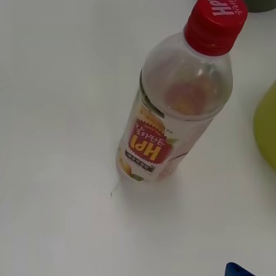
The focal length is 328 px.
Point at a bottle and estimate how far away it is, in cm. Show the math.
Pixel: (172, 108)
Opposite edges: (140, 74), (227, 100)
Size in pixels = sqrt((227 - 140)^2 + (100 - 74)^2) = 91 px
True size ≈ 6.3 cm
Distance = focal length * true size / size in pixels = 328 * 6.3 / 91 = 22.7 cm
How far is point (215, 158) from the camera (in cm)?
38.1
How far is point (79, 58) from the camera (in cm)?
41.0
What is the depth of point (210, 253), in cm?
33.9
